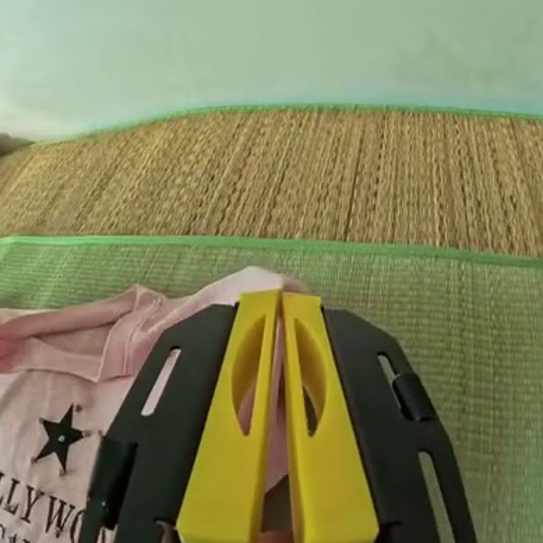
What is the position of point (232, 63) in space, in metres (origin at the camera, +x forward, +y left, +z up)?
(0.619, 0.067, 0.354)

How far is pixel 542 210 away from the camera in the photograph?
0.418 metres

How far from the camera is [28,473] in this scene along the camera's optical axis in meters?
0.353

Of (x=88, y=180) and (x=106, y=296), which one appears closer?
(x=106, y=296)

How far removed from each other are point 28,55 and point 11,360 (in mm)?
617

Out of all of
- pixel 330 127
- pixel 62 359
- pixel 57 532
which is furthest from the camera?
pixel 330 127

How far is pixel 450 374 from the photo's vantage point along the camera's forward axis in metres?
0.322

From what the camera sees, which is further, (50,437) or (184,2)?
(184,2)

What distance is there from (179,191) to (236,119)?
0.182 meters

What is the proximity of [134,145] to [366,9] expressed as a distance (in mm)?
458

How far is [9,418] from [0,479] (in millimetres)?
78

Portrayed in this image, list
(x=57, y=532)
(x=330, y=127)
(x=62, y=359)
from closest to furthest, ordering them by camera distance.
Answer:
(x=57, y=532)
(x=62, y=359)
(x=330, y=127)

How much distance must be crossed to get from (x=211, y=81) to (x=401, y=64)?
12.71 inches

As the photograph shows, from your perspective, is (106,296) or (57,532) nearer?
(57,532)

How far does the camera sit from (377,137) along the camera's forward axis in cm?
55.3

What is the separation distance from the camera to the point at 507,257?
0.385 metres

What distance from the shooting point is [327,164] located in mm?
539

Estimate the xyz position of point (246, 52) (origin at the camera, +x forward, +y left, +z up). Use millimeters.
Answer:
(597, 43, 362)

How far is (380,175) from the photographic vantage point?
19.88 inches

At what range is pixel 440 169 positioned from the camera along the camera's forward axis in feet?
1.616

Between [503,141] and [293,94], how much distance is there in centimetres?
34.8

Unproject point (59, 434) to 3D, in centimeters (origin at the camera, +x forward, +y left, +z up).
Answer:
(37.5, 23.8, -17.6)

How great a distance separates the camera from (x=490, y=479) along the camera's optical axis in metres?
0.263
